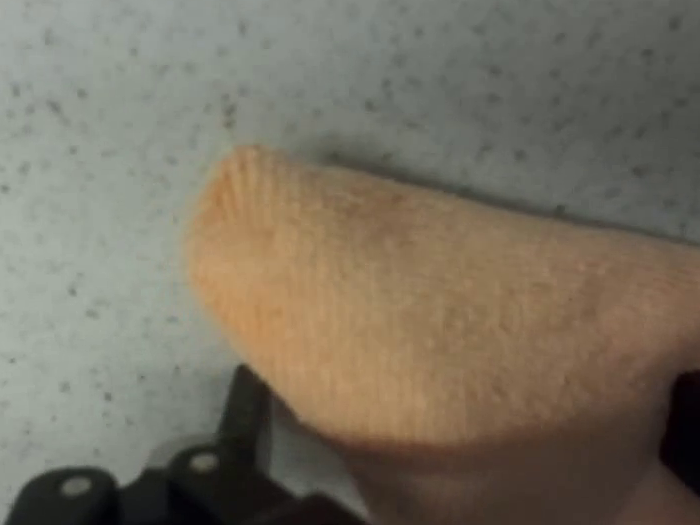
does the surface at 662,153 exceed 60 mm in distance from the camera Yes
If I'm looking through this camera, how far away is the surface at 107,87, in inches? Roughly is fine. 5
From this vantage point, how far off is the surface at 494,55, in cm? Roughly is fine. 13
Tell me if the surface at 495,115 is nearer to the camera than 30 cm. Yes
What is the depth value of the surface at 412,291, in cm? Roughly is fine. 14
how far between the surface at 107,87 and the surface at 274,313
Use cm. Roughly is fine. 5
